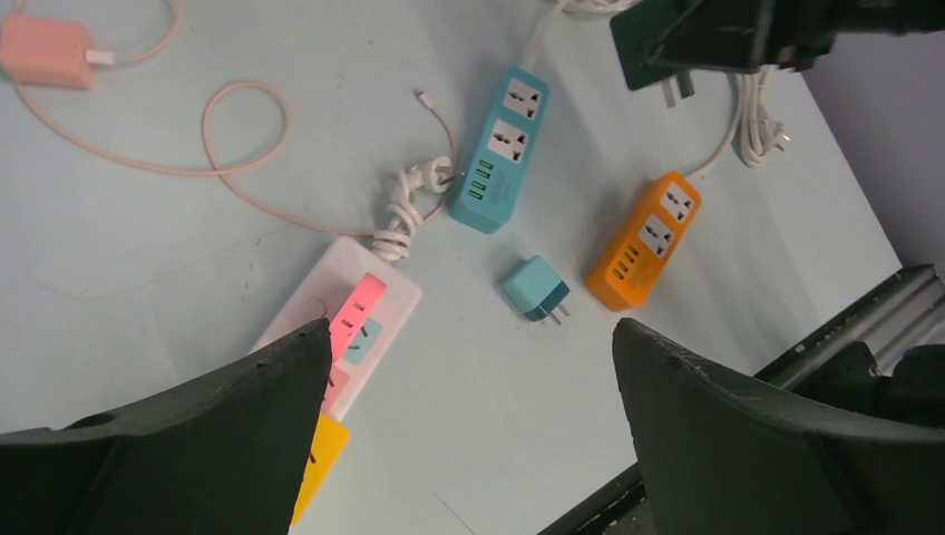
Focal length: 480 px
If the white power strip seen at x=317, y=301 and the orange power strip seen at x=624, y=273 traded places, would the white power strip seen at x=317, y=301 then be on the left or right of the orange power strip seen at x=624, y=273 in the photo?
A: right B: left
A
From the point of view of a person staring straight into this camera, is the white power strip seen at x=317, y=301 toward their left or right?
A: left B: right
B
